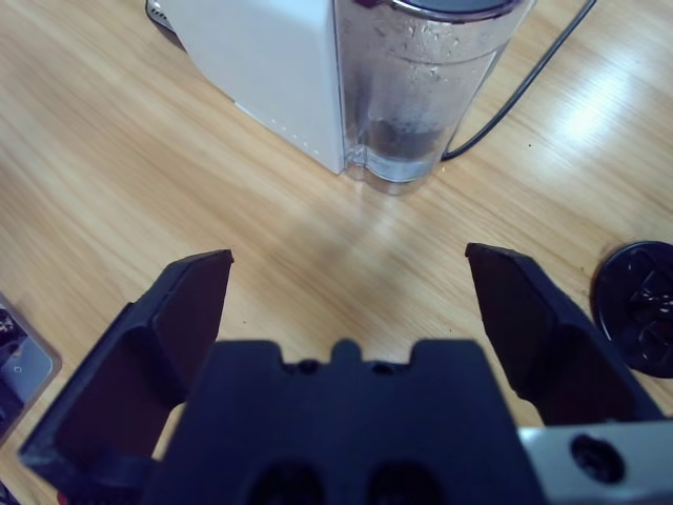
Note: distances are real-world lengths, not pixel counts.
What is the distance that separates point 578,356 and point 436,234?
204 millimetres

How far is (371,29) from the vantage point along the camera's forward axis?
132mm

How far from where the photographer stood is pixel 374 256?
269mm

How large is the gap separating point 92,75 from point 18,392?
0.307 m

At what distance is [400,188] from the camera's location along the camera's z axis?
0.265 m

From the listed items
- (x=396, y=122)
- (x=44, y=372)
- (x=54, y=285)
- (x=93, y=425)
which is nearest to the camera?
(x=93, y=425)

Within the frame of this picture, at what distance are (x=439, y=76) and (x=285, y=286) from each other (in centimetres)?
18.6

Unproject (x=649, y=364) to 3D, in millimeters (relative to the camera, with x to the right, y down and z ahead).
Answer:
(237, 76, 237)

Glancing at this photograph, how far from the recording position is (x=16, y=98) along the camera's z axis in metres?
0.309

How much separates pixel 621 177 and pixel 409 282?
21.7 centimetres

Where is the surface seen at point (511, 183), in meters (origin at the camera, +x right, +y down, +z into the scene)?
(0.148, -0.075, 0.278)

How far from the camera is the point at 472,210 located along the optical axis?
274 mm

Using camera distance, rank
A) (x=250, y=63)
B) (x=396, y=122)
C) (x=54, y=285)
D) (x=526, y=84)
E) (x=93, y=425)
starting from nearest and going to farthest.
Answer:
(x=93, y=425), (x=396, y=122), (x=250, y=63), (x=54, y=285), (x=526, y=84)

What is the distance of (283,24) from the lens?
156 millimetres

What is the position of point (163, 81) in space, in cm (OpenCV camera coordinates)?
(-18.0, -18.4, 30.7)

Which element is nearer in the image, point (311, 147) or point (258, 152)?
point (311, 147)

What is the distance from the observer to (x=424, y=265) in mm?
266

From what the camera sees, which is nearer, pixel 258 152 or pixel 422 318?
pixel 422 318

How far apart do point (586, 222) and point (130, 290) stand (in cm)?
39.8

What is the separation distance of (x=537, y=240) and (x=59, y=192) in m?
0.436

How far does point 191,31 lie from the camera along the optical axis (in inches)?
9.11

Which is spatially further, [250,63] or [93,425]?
[250,63]

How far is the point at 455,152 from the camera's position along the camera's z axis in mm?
280
